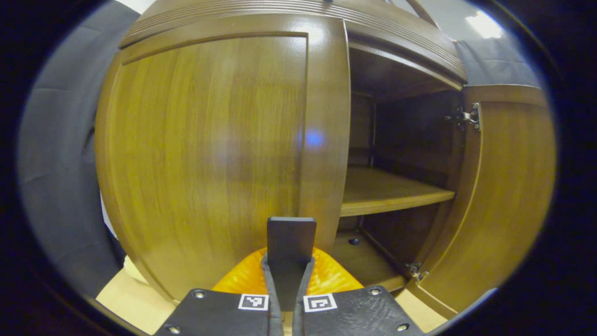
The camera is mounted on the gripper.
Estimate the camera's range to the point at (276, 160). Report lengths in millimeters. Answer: 139 millimeters
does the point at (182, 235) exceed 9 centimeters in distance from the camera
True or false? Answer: True
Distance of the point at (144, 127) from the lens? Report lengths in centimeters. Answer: 12.0 centimeters
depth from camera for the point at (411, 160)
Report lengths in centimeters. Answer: 38.1 centimeters
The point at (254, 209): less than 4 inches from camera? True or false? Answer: False
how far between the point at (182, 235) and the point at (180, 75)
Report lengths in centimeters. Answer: 17.7 centimeters
